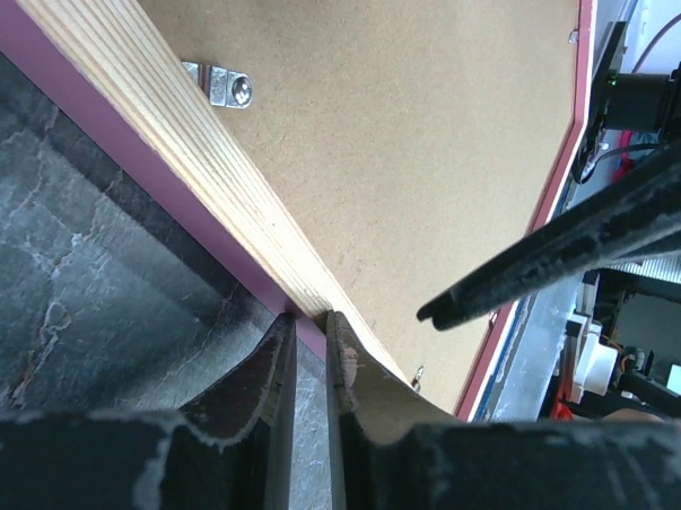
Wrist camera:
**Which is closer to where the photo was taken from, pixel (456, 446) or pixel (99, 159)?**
pixel (456, 446)

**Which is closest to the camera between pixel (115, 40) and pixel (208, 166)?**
pixel (115, 40)

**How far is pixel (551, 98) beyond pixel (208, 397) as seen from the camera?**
approx. 28.5 cm

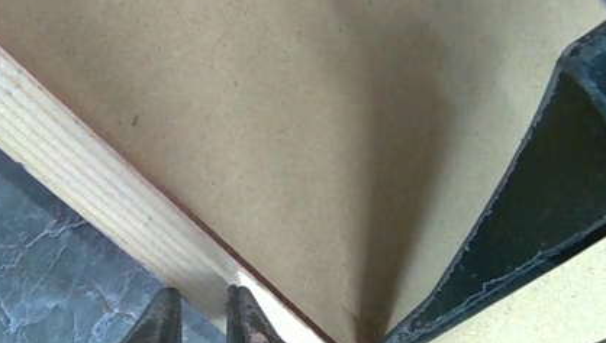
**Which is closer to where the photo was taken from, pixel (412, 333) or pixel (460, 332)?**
pixel (412, 333)

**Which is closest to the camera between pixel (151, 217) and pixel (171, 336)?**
pixel (171, 336)

